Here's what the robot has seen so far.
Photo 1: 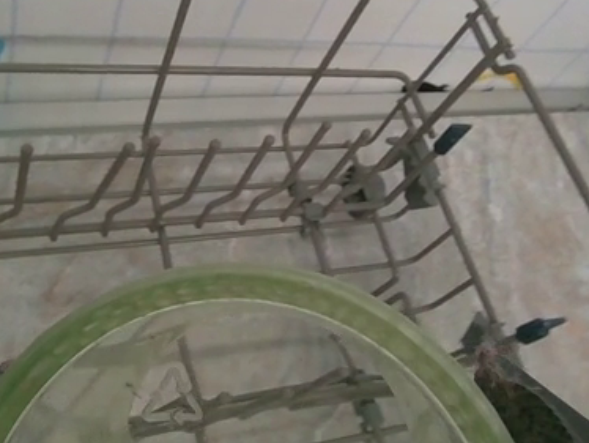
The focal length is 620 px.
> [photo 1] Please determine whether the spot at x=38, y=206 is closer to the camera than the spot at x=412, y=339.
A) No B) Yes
A
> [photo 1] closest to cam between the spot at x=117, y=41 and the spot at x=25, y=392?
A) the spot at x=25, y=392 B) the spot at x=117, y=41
A
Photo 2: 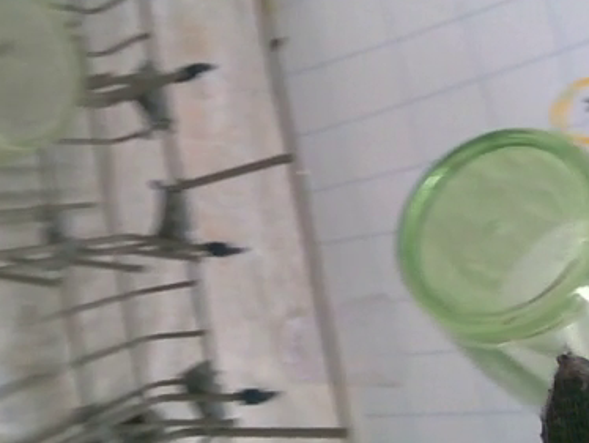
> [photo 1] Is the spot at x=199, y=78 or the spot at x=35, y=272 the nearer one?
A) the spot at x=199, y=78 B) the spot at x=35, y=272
B
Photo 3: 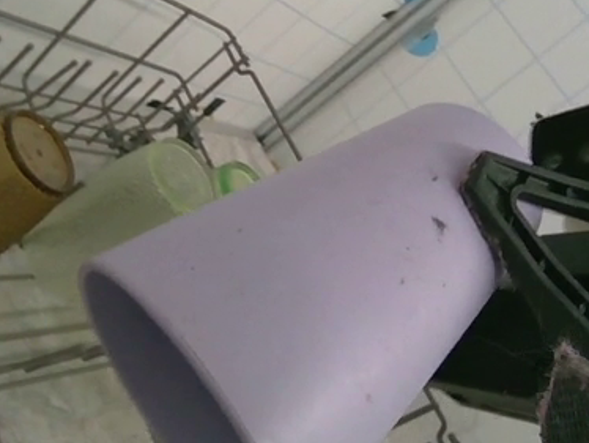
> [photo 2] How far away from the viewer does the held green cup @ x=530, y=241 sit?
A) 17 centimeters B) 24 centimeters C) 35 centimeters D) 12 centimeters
A
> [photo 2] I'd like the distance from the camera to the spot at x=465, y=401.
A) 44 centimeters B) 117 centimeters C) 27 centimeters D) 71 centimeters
D
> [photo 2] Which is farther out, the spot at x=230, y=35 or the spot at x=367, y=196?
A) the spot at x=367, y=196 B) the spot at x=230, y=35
A
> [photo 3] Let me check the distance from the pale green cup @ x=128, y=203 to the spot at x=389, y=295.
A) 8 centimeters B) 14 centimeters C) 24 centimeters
C
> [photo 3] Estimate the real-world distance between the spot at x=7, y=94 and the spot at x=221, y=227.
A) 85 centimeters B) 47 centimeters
B
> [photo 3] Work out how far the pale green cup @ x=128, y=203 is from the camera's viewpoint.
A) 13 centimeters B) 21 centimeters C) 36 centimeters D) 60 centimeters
C
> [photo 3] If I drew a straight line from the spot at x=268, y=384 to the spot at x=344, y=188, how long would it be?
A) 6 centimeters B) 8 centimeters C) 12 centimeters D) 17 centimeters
A
